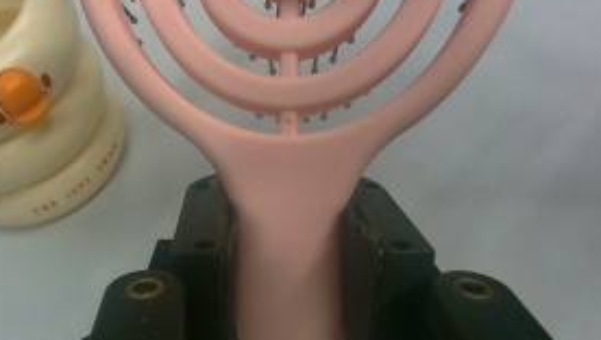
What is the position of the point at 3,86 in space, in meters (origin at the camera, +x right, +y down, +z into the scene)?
(-0.108, -0.031, 0.161)

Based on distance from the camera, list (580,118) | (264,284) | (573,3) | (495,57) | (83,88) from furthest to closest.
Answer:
(573,3), (495,57), (580,118), (83,88), (264,284)

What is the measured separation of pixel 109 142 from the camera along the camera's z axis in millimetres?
232

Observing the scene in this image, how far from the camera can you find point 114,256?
224 mm

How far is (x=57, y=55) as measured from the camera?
18.0cm

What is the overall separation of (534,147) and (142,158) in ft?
0.676

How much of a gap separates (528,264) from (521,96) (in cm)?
9.9

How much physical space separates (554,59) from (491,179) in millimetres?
93

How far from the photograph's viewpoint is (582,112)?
0.272m

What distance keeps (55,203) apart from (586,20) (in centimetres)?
31.8

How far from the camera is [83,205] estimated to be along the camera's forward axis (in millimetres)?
238

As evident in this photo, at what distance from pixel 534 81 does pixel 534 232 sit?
9.4cm

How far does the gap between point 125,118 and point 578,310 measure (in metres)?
0.245

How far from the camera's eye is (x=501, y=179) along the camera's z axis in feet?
0.818

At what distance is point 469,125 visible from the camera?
267mm

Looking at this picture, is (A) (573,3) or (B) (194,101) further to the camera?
(A) (573,3)

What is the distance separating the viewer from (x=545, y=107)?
0.274m

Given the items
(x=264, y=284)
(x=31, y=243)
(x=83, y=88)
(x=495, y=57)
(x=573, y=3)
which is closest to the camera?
(x=264, y=284)

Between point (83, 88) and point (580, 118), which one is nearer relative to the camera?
point (83, 88)

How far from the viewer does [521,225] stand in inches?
9.30

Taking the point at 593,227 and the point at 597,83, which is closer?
the point at 593,227

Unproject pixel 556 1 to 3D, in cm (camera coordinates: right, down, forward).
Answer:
(15.4, -10.2, 31.8)

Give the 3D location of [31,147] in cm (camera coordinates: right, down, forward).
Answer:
(-11.3, -1.0, 18.7)
